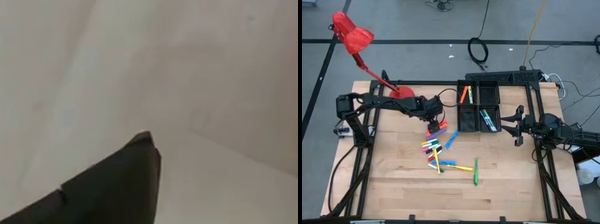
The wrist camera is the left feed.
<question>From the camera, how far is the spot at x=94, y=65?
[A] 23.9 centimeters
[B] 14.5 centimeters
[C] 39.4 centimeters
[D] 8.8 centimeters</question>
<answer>B</answer>
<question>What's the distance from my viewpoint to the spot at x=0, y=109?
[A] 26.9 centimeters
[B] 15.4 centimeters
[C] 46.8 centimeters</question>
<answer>B</answer>
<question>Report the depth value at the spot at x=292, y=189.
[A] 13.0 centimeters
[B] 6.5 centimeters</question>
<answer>A</answer>
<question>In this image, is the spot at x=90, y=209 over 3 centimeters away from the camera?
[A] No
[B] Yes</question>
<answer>B</answer>
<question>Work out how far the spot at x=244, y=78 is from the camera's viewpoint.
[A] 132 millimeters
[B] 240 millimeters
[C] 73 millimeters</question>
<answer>A</answer>
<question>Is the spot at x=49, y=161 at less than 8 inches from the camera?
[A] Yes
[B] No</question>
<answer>A</answer>
